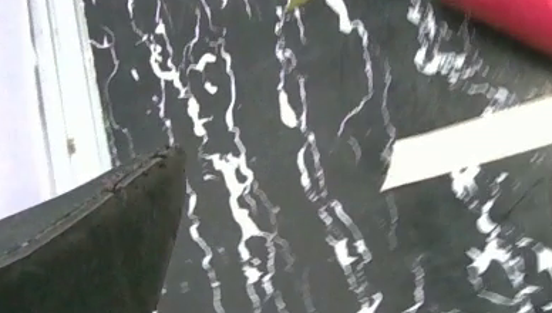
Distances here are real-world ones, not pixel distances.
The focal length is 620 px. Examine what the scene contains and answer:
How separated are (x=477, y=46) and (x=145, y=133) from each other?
0.248 m

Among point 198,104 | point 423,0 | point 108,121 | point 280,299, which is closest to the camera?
point 423,0

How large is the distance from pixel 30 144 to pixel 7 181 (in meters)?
0.041

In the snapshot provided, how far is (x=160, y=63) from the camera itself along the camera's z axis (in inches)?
18.52

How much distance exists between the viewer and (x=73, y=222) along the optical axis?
0.343 feet

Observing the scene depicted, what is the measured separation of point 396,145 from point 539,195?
0.091m

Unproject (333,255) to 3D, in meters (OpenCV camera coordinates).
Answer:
(0.037, 0.061, 0.391)

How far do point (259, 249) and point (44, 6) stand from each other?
31.1cm

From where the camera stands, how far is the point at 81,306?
0.107 meters

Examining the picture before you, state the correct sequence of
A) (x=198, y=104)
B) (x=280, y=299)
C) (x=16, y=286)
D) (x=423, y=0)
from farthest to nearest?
(x=198, y=104) → (x=280, y=299) → (x=423, y=0) → (x=16, y=286)

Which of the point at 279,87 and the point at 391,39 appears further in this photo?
the point at 279,87

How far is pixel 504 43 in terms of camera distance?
349 mm

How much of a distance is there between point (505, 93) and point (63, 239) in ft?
0.991

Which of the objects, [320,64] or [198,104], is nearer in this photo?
[320,64]

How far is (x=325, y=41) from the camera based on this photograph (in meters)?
0.407

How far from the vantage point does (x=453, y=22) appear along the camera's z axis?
36.5 centimetres

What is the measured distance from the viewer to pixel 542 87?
33.7 cm

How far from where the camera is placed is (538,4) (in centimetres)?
28.4

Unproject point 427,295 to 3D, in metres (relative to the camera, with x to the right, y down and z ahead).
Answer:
(0.089, 0.081, 0.361)

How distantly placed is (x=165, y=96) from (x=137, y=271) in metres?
0.345

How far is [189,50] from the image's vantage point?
1.504ft

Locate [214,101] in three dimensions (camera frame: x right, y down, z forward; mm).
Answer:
(-42, -39, 444)

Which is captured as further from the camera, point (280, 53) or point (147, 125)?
point (147, 125)
